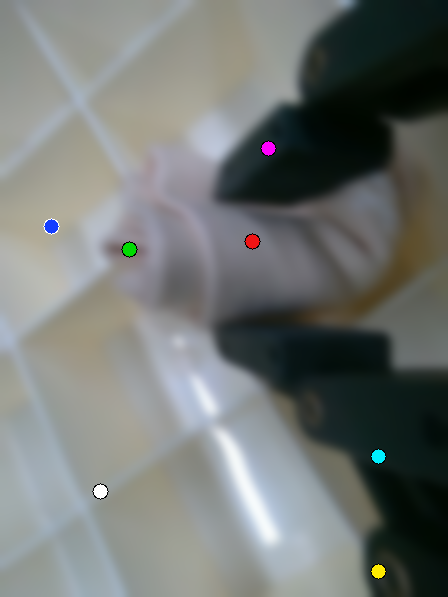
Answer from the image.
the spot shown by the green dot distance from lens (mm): 88
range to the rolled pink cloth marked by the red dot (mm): 90
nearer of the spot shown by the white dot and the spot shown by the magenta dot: spot shown by the magenta dot
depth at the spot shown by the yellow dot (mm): 55
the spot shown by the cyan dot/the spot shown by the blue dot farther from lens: spot shown by the blue dot
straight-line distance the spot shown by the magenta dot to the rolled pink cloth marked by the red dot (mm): 22
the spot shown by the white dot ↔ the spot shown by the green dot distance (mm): 72
